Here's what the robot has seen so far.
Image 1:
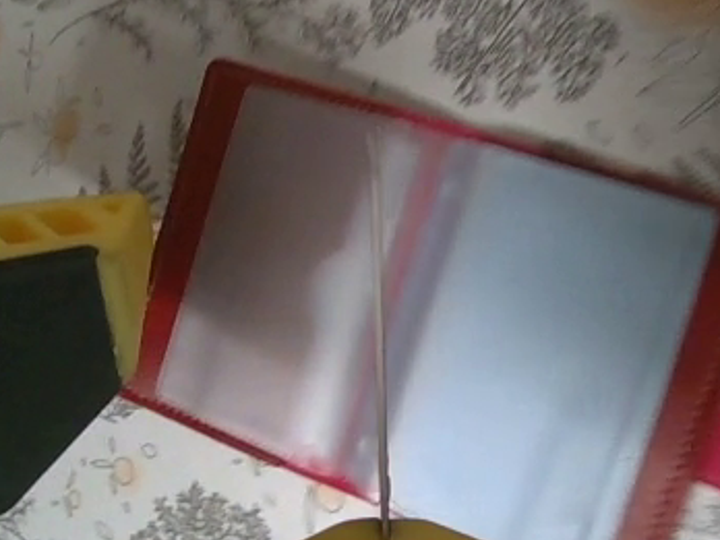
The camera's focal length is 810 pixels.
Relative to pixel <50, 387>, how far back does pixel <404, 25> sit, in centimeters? Approx. 6.9 cm
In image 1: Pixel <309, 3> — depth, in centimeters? Approx. 23.8 cm
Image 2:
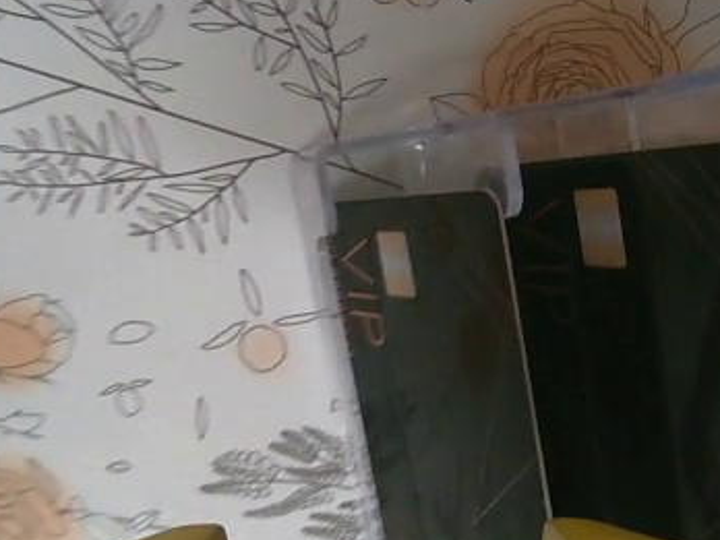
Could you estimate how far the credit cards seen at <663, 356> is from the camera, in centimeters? Approx. 10.4 cm
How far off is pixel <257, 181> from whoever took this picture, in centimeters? Approx. 15.5 cm
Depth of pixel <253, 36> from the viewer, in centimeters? Approx. 15.1 cm
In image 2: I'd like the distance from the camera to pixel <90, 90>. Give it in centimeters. Approx. 15.2 cm
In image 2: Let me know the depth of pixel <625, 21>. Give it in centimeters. Approx. 15.4 cm
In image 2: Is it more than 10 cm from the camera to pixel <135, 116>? Yes
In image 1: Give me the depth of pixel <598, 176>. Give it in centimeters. Approx. 19.5 cm
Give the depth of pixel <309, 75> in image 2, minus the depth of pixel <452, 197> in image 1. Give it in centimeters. -5.4 cm
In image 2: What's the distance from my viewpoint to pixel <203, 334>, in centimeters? Approx. 15.9 cm
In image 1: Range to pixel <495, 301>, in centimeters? Approx. 20.2 cm
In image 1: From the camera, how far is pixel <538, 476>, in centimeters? Approx. 19.9 cm
